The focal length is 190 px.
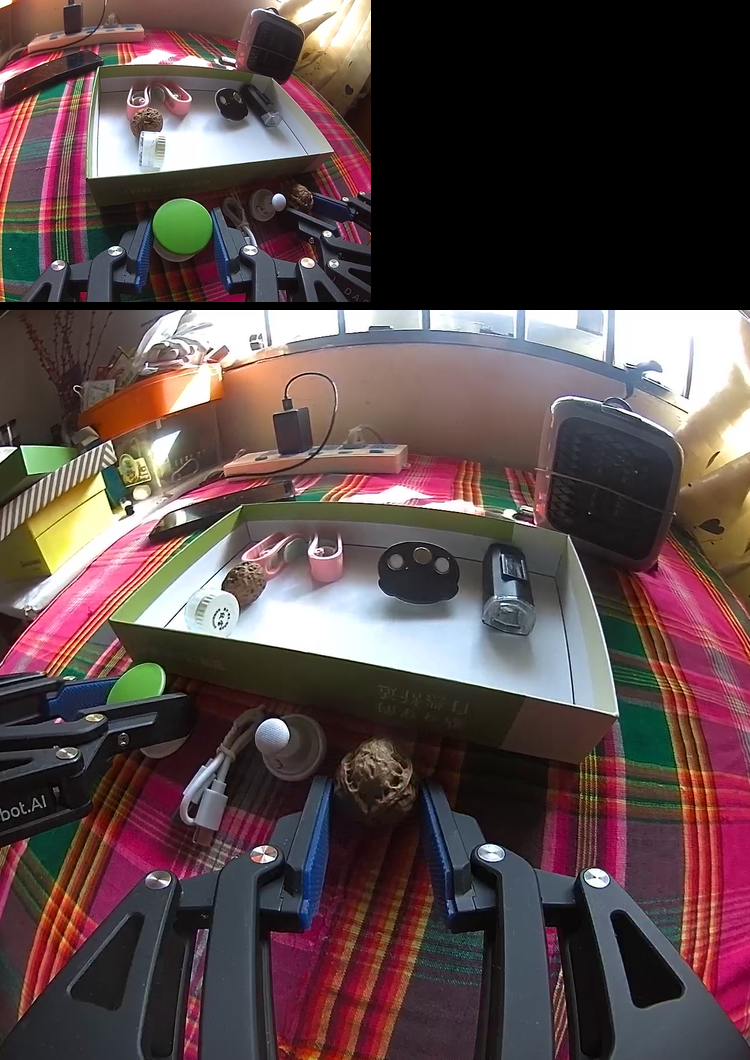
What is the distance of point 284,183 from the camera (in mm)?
175

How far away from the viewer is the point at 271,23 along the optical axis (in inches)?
9.65

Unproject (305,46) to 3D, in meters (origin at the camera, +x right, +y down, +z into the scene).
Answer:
(0.427, -0.382, 0.525)

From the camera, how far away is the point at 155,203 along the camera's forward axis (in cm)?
13.6

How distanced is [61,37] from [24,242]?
379 mm

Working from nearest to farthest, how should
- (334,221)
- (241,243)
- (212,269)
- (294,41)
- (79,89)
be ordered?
(241,243) < (212,269) < (334,221) < (79,89) < (294,41)

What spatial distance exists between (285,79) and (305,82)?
19.5 cm

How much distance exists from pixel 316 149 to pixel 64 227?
26.5 centimetres

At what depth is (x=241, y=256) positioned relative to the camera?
2.82 inches

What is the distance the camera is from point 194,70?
0.725 ft

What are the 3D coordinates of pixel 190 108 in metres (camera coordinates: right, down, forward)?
(0.006, -0.048, 0.217)

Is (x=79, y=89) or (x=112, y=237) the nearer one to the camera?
(x=112, y=237)

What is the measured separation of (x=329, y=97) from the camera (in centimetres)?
70.4

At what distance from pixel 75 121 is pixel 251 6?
1.961 feet

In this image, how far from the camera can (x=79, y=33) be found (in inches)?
11.94

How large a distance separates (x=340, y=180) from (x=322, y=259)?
0.175 metres

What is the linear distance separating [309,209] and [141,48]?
1.177ft

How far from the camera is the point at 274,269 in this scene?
61 millimetres

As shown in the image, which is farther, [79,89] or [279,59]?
[279,59]

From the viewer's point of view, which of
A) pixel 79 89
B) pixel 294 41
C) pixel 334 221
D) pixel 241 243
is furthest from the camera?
pixel 294 41

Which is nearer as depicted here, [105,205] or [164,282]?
[164,282]

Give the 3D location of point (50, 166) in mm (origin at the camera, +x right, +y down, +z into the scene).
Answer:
(-113, 11, 135)

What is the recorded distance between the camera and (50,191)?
0.399ft
